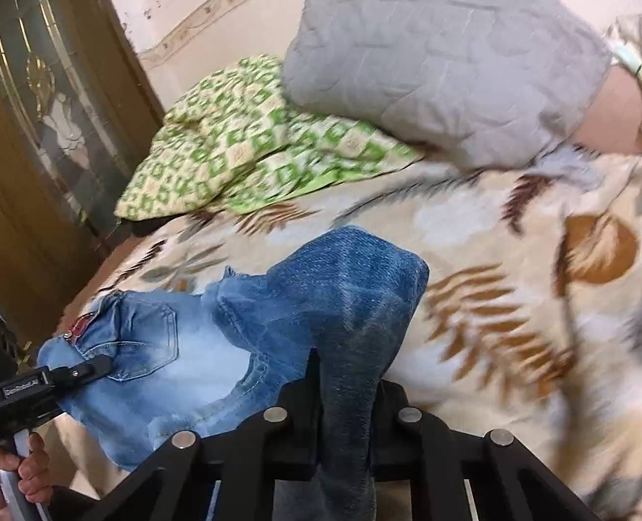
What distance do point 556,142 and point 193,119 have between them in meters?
0.743

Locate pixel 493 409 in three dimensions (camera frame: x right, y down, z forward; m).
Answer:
(0.117, 0.101, 0.163)

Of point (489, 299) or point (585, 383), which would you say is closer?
point (585, 383)

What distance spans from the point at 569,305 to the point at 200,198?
592 mm

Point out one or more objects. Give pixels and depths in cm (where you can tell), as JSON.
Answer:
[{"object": "green checked quilt", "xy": [245, 147], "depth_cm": 49.1}, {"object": "pants", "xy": [333, 304]}, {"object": "grey pillow", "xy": [441, 59], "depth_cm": 32.9}, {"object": "wooden door", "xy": [25, 128]}]

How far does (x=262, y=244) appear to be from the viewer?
16.49 inches

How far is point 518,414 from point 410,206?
273 millimetres

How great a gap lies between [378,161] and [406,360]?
338 millimetres

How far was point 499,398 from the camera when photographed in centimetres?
16.7

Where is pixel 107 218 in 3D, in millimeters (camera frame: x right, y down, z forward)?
(-819, -171, 932)

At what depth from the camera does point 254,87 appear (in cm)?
54.2

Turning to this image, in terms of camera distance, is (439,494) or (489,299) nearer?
(439,494)

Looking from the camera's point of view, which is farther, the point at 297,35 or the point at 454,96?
the point at 297,35

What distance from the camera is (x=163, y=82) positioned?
3.250ft

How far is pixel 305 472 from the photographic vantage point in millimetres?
62

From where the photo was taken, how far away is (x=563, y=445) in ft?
0.386

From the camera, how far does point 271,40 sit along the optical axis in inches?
29.85

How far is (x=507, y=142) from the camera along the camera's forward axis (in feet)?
1.003
